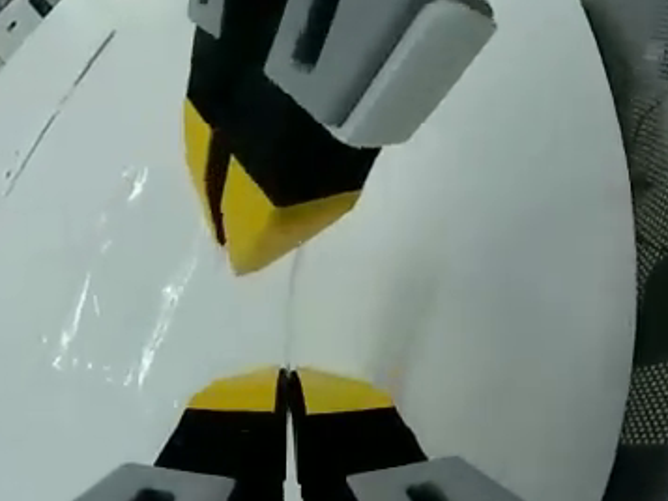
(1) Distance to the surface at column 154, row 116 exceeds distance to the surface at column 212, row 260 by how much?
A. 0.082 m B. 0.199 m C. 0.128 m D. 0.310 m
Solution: A
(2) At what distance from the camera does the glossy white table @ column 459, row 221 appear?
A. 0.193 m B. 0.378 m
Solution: A
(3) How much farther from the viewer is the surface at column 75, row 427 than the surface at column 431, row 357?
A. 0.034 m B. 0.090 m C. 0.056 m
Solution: A
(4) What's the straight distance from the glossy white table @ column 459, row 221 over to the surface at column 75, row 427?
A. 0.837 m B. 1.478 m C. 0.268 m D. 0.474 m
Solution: C
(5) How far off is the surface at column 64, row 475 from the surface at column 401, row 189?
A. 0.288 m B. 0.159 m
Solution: A
